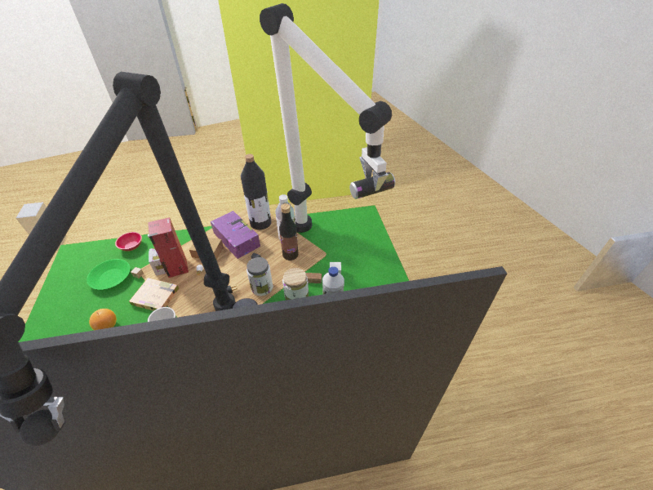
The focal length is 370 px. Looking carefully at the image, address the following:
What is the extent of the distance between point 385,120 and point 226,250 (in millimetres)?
770

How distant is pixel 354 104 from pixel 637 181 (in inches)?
82.23

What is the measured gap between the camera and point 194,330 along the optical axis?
0.679m

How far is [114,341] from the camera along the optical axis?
0.657 metres

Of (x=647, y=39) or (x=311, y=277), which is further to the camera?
(x=647, y=39)

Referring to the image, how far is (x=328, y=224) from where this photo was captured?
1.503 metres

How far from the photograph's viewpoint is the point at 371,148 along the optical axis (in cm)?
102.9

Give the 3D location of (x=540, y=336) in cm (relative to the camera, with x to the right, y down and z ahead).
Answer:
(120.5, 51.2, 207.1)

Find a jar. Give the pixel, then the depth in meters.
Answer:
[259, 276], 1.174 meters

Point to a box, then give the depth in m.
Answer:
(167, 247), 1.214 m

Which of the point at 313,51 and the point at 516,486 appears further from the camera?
the point at 516,486

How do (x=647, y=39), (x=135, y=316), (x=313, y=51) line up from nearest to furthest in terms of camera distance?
(x=313, y=51)
(x=135, y=316)
(x=647, y=39)

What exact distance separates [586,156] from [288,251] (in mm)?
2165

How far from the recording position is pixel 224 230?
138.5cm

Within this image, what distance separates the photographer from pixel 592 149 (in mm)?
2320

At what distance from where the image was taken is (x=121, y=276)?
1.308 metres

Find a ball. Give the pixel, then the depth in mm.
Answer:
(37, 429), 607 mm

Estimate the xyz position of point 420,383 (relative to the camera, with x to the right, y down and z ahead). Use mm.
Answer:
(271, 397, 1058)

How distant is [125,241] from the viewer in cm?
142.4

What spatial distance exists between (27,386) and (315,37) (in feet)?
7.040
